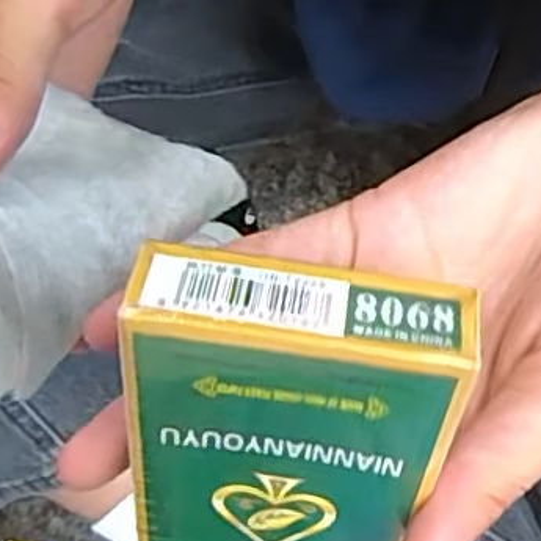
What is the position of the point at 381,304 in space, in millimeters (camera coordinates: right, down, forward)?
(19, 6, 149)

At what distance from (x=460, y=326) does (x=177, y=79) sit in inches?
13.22

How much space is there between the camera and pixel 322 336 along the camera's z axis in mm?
144

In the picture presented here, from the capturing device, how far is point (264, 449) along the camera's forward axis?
165 mm

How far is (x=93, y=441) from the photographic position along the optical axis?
188 millimetres

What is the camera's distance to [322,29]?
377mm

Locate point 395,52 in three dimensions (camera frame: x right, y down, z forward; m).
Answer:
(0.053, -0.092, 0.371)

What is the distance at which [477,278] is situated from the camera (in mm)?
189

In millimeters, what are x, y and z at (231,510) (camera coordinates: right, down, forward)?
(-8, 50, 183)

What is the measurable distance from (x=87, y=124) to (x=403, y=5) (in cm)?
15.9

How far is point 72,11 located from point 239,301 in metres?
0.136

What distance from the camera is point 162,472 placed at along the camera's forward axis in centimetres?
17.5

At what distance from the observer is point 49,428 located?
0.423 metres

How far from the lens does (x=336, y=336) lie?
144 millimetres

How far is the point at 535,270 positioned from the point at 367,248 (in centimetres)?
3.8

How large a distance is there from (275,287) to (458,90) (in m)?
0.248

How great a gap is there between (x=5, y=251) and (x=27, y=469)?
0.226 meters

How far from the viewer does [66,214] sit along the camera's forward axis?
0.865 feet
